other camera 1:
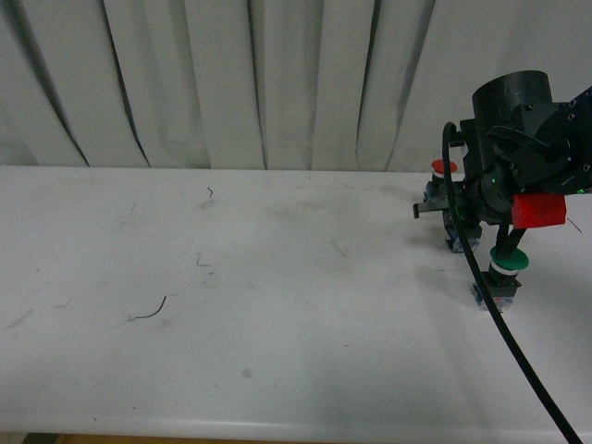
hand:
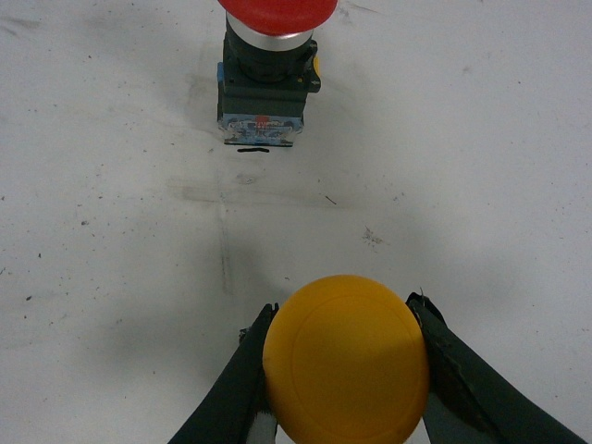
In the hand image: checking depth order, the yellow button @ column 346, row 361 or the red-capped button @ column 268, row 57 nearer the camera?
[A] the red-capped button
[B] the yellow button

B

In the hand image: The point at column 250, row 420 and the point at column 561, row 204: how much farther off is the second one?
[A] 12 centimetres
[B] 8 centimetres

A

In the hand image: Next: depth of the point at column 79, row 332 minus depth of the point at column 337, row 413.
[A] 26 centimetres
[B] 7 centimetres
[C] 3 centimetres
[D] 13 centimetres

B

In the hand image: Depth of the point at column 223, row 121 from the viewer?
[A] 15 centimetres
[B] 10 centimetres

A

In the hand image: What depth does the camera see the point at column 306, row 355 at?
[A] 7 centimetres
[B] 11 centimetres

A

